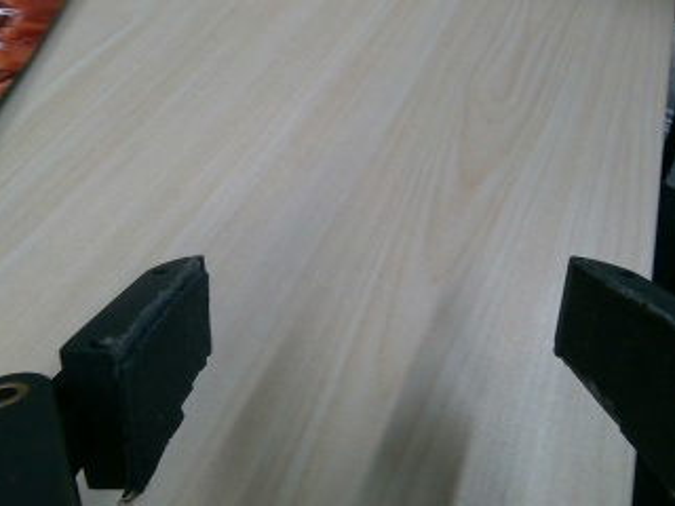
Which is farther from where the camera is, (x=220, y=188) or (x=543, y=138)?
(x=543, y=138)

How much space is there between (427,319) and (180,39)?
15.7 centimetres

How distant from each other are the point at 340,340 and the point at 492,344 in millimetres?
46

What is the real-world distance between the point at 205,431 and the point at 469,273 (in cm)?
9.3

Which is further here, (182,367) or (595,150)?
(595,150)

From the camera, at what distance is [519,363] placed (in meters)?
0.136

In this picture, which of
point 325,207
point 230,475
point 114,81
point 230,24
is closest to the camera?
point 230,475

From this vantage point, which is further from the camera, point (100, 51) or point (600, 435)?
point (100, 51)

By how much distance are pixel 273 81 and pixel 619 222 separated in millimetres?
145

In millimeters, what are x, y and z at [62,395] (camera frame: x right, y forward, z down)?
(-38, 64, 20)

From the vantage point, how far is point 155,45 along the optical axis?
0.192 metres

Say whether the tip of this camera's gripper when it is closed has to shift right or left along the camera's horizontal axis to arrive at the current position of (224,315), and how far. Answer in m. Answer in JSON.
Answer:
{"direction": "left", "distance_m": 0.044}

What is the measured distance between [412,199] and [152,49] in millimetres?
126

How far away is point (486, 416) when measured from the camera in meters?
0.127

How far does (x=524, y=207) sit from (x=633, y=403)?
0.339 ft

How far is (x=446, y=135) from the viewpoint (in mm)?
181

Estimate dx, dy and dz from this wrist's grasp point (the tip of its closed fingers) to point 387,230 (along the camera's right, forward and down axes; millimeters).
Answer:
(6, 42, -15)

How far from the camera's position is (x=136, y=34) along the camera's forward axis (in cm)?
19.5

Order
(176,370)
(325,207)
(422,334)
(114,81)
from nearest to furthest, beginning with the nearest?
1. (176,370)
2. (422,334)
3. (325,207)
4. (114,81)

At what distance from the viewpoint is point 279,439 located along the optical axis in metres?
0.120

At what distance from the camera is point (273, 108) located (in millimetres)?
180

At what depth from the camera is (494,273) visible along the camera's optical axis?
15.1 cm

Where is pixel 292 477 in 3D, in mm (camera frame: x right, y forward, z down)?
(-11, 116, 57)

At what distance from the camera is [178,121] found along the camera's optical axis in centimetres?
17.2

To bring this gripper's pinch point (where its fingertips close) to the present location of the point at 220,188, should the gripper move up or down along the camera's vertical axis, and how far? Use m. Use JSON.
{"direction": "up", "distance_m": 0.030}

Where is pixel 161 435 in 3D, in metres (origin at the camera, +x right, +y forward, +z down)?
(-0.028, 0.073, 0.029)

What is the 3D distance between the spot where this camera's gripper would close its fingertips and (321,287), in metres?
0.034
